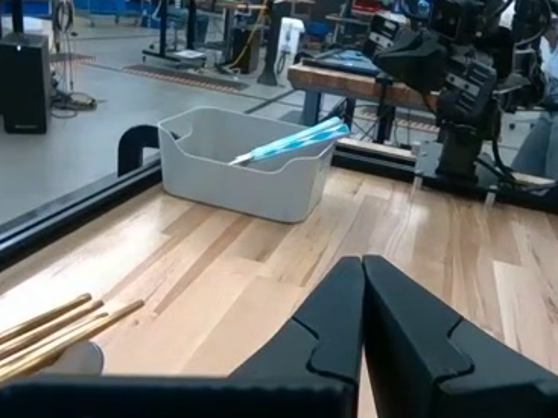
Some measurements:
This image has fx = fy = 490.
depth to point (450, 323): 0.07m
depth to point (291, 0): 4.78m
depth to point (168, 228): 0.52m
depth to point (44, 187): 2.68m
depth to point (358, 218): 0.60m
